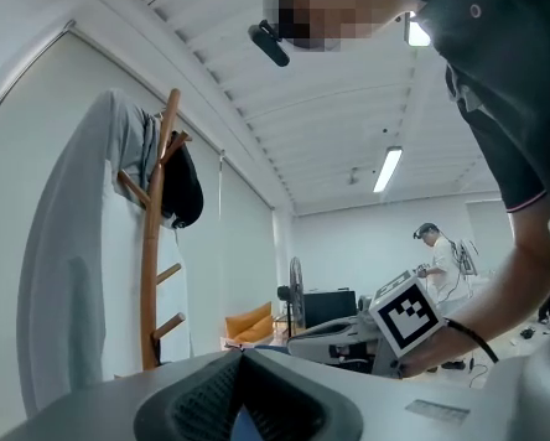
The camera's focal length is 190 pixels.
Query: Say whether the point at (151,341) sits closer to the lens than the point at (297,188) does. (yes/no)
Result: Yes.
Query: Say whether the point at (144,323) sits closer to the lens than the point at (252,205) does. (yes/no)
Result: Yes.
Query: Say whether the point at (379,312) sits closer to the lens than the point at (314,255) does. (yes/no)
Result: Yes.
Query: depth of the point at (413,291)
Result: 7 in.
